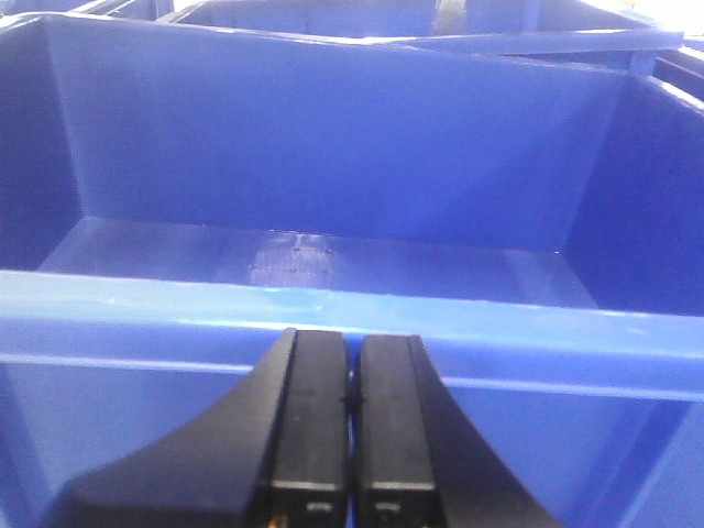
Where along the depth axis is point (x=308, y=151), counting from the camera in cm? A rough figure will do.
45 centimeters

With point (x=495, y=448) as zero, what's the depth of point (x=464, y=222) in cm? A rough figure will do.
27 centimeters

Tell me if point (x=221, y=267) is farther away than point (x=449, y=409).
yes

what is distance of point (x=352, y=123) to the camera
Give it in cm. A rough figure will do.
44 centimeters

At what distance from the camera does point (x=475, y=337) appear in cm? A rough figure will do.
16 centimeters

